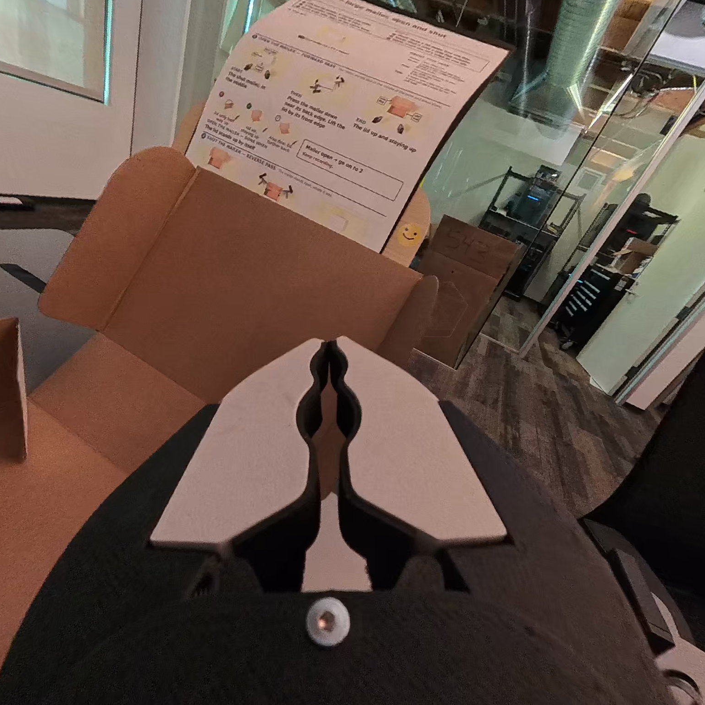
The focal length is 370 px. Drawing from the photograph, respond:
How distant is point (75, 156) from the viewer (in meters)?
2.760

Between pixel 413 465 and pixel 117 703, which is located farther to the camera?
pixel 413 465

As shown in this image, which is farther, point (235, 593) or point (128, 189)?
point (128, 189)

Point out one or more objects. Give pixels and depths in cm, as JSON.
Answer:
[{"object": "black chair", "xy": [693, 472], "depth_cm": 82.8}, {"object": "lid", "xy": [255, 286], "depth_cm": 40.7}]

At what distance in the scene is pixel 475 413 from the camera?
7.743 ft

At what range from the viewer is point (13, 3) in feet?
7.067

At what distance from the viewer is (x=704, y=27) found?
242.2 centimetres

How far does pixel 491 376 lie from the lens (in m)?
3.038

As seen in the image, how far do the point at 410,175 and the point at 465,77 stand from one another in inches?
5.38

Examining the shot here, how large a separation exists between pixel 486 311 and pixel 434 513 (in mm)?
2867

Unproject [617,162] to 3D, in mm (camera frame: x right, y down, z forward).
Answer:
(2994, -2135, 4433)

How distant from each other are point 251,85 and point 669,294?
4.387m

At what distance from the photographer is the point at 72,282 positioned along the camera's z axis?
13.69 inches

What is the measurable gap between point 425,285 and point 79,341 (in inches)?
18.46

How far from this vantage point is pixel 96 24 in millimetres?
2566

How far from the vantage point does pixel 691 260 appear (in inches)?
139.18

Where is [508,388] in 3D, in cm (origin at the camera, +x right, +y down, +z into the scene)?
(121.4, 29.7, 293.9)

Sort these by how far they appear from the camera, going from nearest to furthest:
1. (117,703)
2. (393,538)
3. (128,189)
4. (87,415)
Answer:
(117,703) → (393,538) → (128,189) → (87,415)
